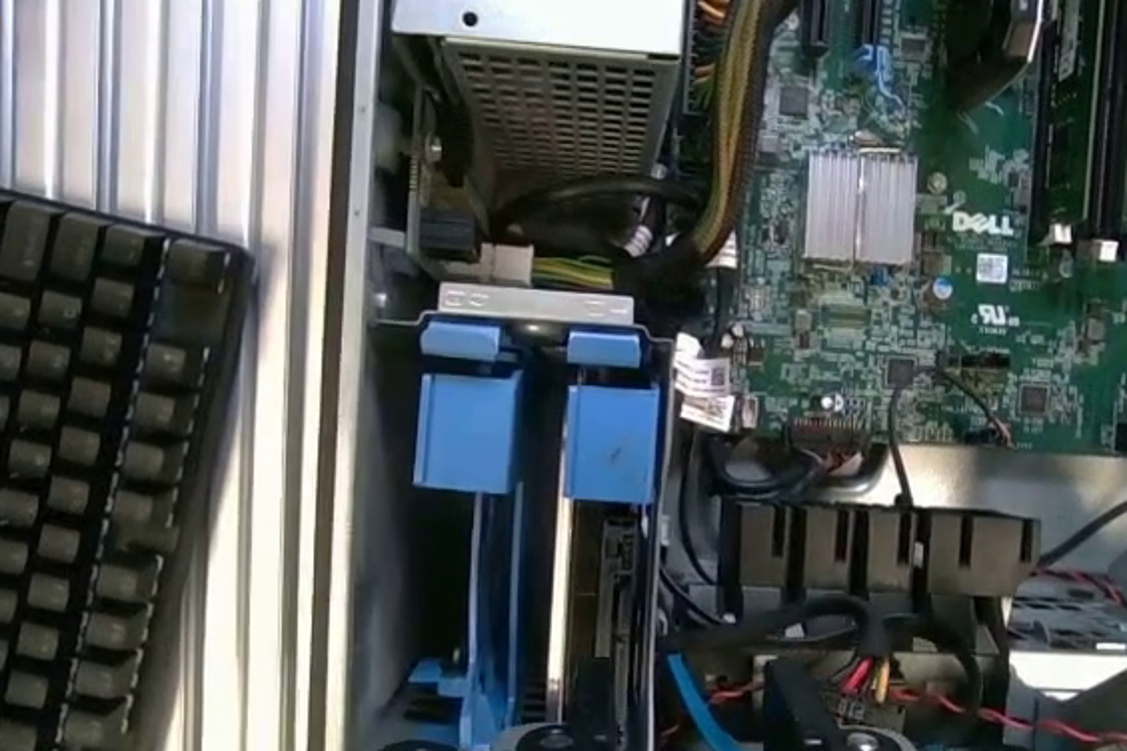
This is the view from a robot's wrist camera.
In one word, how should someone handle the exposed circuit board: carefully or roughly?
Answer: Carefully
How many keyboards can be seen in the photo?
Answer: There is one keyboard.
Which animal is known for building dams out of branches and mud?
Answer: The beaver
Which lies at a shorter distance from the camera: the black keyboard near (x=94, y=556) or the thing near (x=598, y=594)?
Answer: the thing near (x=598, y=594)
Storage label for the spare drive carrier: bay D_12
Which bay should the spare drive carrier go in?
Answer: Bay D_12
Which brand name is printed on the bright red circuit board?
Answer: The board is green; it says DELL.
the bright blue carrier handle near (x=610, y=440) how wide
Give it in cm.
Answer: 2.1 centimetres
